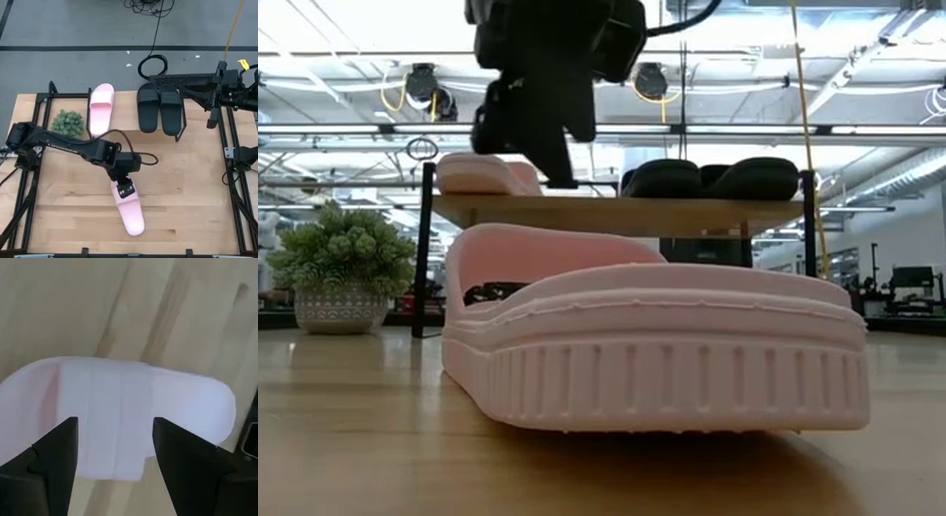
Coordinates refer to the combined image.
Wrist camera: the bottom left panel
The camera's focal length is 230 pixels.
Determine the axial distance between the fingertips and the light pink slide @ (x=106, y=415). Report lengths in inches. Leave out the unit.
2.3
